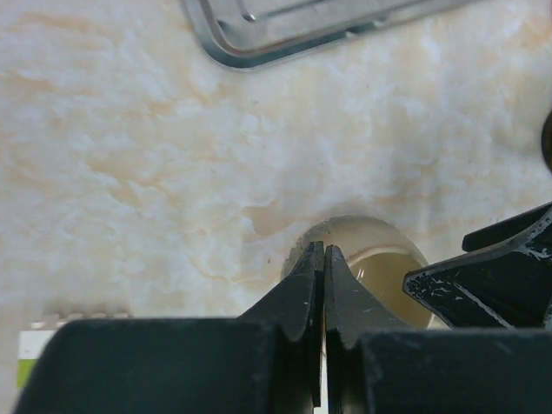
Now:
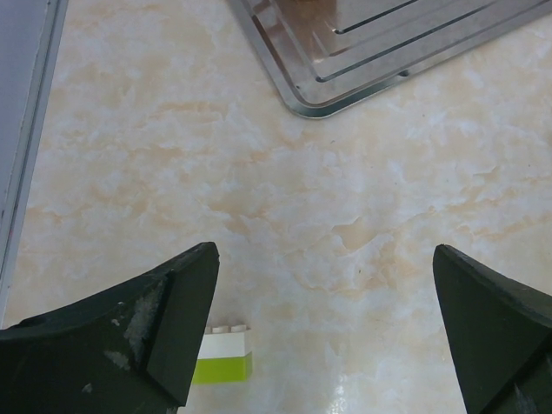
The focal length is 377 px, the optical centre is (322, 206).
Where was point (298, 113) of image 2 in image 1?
[216, 59]
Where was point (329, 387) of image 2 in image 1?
hidden
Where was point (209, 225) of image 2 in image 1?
[87, 190]
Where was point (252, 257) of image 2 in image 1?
[141, 234]
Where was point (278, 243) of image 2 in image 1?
[175, 220]
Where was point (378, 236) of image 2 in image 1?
[295, 223]
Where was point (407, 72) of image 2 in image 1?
[357, 29]
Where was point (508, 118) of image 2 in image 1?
[459, 104]
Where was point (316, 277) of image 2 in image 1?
[218, 264]
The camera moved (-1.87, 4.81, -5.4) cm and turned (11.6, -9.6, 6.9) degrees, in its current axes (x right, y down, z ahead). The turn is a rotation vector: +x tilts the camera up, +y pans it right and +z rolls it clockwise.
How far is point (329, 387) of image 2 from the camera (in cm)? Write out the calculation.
Match in image 1: hidden, so can't triangulate
Depth by eye ≈ 32.8 cm
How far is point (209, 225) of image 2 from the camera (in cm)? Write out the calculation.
Match in image 1: (87, 190)
Lens distortion: small
With the camera's turn undone = (87, 190) rotated by (-11.6, 9.6, -6.9) degrees = (168, 288)
Shift in y = 288 − 225 = 63 px
Pixels from centre = 288 − 206 = 82 px
Depth = (focal length × move down − pixels from centre × move ahead) / shift = (377 × 4.81 − 82 × (-5.4)) / 63 = (1813.37 − (-442.8)) / 63 = 2256.17 / 63 = 35.8 cm
